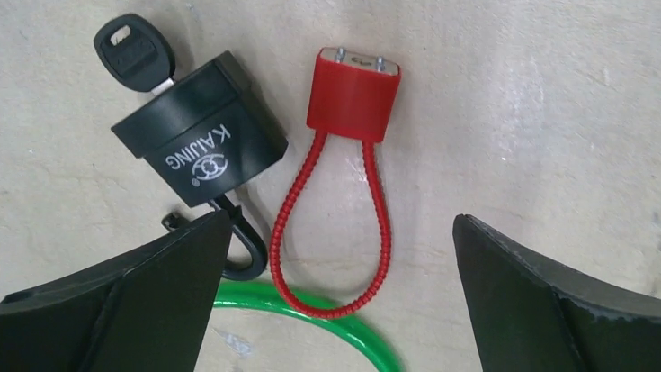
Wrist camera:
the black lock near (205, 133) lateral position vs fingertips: left 5.3 centimeters
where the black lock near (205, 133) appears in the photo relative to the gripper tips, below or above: above
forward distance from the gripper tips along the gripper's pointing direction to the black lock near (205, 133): 2.8 centimeters
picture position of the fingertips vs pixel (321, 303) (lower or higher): higher
